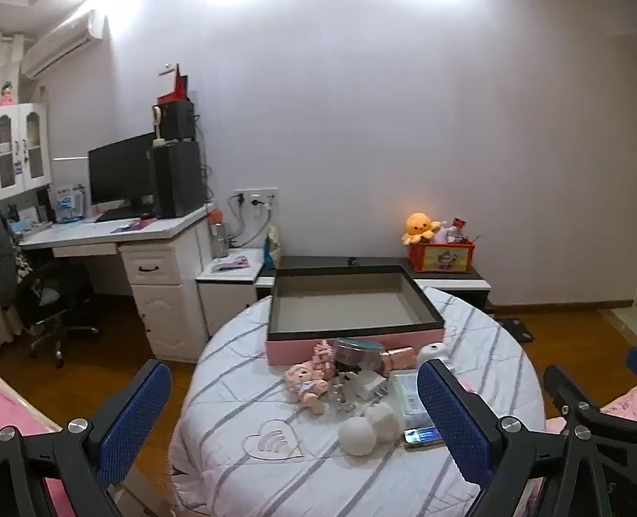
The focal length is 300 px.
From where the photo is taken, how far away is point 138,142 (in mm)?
1329

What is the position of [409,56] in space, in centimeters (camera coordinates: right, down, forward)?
(51.1, -107.8, 126.8)

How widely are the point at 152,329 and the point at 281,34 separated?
1703 mm

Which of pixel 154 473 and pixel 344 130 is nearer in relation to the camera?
pixel 154 473

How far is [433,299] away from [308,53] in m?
1.381

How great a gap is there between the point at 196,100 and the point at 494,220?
1849mm

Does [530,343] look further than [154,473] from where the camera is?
Yes

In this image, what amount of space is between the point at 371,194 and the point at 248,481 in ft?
4.864

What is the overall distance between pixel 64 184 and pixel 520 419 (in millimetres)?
2644

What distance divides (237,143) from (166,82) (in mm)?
523

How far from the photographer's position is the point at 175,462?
1.118 ft

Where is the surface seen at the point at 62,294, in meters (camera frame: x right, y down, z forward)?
(-1.474, 0.189, 1.235)

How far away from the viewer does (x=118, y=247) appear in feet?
3.718

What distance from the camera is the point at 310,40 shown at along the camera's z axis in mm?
1266

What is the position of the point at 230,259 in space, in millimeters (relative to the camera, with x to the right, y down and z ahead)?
(-464, 1, 1524)

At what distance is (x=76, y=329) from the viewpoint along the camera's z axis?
1405mm

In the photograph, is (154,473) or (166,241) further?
(166,241)

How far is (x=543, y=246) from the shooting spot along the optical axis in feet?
5.201

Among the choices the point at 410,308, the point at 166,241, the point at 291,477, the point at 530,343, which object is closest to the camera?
the point at 291,477

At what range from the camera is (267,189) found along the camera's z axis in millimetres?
1571

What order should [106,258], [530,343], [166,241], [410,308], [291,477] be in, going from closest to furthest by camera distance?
1. [291,477]
2. [410,308]
3. [166,241]
4. [530,343]
5. [106,258]

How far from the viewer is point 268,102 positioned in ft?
4.587

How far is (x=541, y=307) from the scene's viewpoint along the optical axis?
5.698 feet
